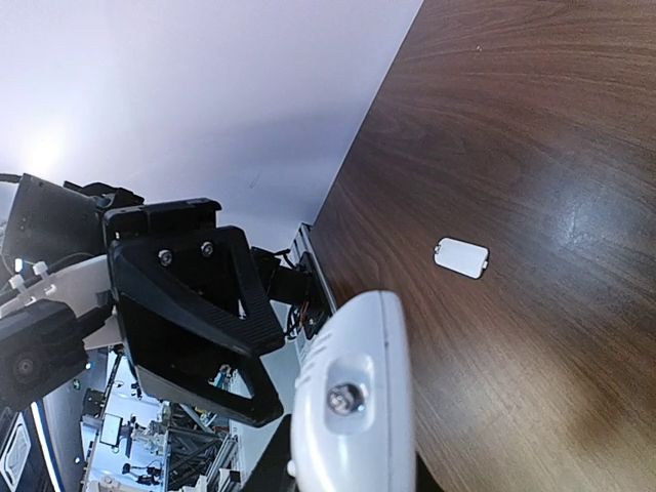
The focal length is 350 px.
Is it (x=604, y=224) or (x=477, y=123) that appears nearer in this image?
(x=604, y=224)

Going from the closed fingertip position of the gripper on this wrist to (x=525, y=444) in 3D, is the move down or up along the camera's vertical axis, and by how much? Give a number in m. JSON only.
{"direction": "down", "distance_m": 0.082}

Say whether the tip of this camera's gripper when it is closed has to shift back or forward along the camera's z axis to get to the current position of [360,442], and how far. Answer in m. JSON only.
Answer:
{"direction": "back", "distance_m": 0.051}

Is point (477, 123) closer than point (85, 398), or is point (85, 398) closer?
point (477, 123)

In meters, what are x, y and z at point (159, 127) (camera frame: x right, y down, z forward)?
(-0.354, -0.238, 0.623)

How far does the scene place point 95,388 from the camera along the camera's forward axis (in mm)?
3237

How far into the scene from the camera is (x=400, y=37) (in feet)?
2.055

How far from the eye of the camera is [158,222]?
0.156 m

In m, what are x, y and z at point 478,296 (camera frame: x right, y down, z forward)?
(0.124, 0.045, 0.277)

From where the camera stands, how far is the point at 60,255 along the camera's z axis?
0.570ft

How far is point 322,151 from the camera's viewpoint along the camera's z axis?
715 mm

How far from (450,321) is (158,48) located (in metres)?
0.686

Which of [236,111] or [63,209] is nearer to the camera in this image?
[63,209]

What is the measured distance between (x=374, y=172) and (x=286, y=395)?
0.404 meters

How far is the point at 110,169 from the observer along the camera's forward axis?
0.636 metres

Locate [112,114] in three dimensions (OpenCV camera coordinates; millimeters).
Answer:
(-456, -268, 584)

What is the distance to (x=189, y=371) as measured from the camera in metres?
0.156

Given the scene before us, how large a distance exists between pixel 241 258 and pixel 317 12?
2.086ft

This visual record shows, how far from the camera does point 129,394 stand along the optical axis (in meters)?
3.161

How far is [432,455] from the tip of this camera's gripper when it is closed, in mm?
221

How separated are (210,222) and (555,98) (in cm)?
29.6

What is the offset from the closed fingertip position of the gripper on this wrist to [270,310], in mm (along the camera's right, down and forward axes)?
(-25, -30, 37)

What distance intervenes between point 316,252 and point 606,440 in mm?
571

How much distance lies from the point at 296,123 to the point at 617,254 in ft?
2.040

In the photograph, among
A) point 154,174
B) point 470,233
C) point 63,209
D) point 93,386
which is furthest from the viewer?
point 93,386

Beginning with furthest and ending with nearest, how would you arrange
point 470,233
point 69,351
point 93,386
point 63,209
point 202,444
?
point 93,386 > point 202,444 > point 470,233 > point 63,209 > point 69,351

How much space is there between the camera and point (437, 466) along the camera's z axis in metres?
0.242
